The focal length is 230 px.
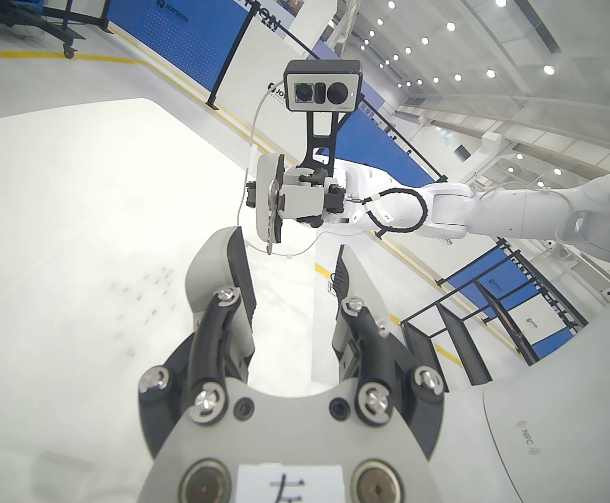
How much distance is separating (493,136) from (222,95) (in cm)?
512.8

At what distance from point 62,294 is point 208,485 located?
27.8 cm

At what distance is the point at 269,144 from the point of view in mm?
3095

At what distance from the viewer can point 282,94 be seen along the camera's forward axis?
268.2 centimetres

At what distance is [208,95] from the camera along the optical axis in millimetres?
2786

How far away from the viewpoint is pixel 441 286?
4.015 meters

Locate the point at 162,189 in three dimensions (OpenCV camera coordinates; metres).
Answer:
(-0.242, -0.113, 0.404)

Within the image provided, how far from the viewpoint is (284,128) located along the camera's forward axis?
9.634 feet

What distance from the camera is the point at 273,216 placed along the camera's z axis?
0.145 metres

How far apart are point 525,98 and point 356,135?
4474mm

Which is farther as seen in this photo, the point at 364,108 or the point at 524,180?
the point at 524,180

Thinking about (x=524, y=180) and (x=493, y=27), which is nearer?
(x=493, y=27)

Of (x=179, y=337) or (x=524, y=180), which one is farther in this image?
(x=524, y=180)

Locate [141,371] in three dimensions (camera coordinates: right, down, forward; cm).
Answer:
(-15.8, 12.2, 22.3)

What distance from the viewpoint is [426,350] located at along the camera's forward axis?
2033 mm

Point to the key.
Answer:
(270, 224)

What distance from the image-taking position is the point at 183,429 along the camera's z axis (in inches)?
2.14

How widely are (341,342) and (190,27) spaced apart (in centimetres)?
360.4
